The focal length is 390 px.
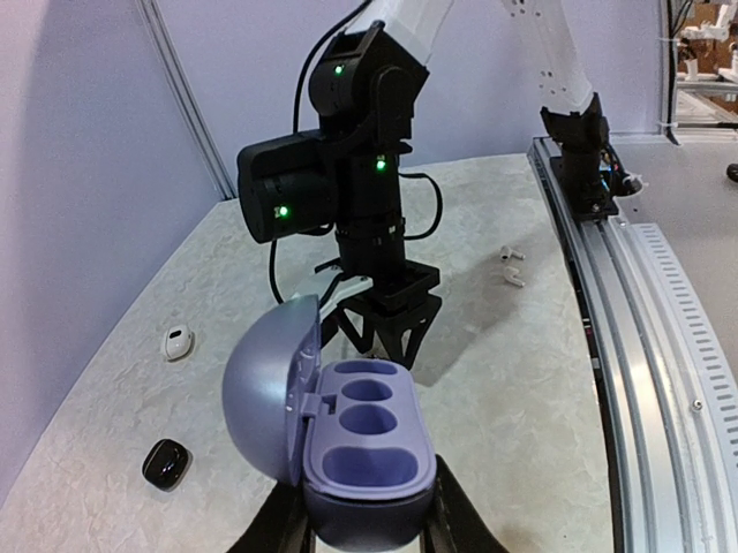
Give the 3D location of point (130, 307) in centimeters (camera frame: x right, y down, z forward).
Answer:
(-44.2, 6.8, 64.9)

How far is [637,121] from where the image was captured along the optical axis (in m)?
0.62

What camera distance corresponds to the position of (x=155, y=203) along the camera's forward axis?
0.72 meters

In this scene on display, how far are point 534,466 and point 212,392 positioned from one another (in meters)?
0.34

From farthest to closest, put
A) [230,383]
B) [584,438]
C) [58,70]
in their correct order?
[58,70]
[584,438]
[230,383]

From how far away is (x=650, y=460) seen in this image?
22.5cm

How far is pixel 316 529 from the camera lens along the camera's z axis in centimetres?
6.7

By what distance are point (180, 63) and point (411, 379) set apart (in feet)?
3.07

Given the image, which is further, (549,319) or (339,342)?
(339,342)

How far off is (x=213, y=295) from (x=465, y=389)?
0.41 metres

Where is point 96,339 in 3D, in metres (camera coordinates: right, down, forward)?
(-0.467, 0.118, 0.564)

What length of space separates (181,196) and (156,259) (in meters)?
0.17

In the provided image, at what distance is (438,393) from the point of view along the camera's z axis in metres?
0.34

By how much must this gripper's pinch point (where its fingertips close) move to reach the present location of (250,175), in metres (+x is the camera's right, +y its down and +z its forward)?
(-0.076, -0.116, 0.155)

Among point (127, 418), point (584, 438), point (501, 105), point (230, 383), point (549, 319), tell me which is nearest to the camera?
point (230, 383)

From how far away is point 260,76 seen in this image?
750mm

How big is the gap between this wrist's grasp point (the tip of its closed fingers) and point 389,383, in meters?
0.03

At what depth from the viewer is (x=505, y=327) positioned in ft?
1.25

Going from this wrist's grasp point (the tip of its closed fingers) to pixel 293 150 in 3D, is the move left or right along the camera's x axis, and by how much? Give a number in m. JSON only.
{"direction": "left", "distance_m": 0.049}

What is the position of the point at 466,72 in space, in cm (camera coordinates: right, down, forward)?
(19.1, -37.8, 66.4)

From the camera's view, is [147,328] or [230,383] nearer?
[230,383]

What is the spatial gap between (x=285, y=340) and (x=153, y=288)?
688mm

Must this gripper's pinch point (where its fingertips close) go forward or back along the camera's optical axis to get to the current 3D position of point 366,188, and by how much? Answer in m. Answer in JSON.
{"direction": "forward", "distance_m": 0.185}

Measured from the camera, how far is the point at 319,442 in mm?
74

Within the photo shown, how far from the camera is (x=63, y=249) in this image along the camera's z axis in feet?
1.70

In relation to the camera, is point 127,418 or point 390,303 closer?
point 390,303

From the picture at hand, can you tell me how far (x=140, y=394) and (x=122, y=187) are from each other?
0.42 metres
